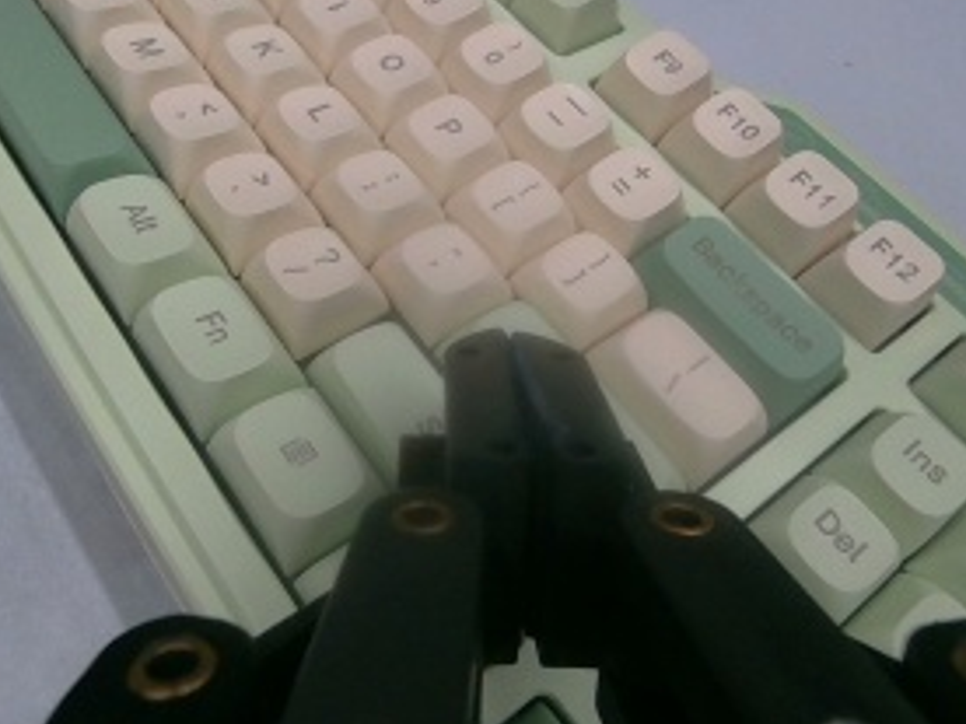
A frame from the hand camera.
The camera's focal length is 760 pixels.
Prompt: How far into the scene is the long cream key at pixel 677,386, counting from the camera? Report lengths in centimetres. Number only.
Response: 11.6

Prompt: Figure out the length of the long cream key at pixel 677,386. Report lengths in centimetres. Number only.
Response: 2.5

